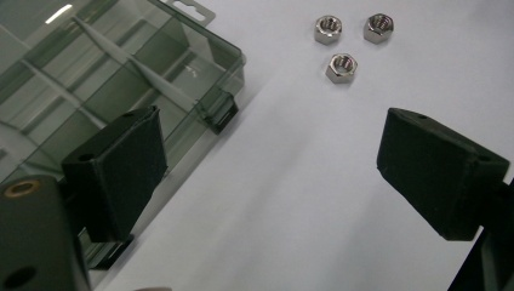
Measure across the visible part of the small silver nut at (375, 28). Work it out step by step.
True size ≈ 2.3 cm
Endpoints: (364, 28), (393, 28)
Size in pixels = 393 − 364 = 29 px
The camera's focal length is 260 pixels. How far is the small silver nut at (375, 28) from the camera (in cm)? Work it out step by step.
Distance from the camera = focal length × true size ÷ size in pixels = 260 × 2.3 ÷ 29 = 20.6 cm
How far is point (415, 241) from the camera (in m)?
0.177
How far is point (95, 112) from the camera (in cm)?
18.7
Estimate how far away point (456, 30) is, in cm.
22.8
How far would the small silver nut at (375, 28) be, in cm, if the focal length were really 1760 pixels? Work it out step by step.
Distance from the camera = focal length × true size ÷ size in pixels = 1760 × 2.3 ÷ 29 = 139.6 cm
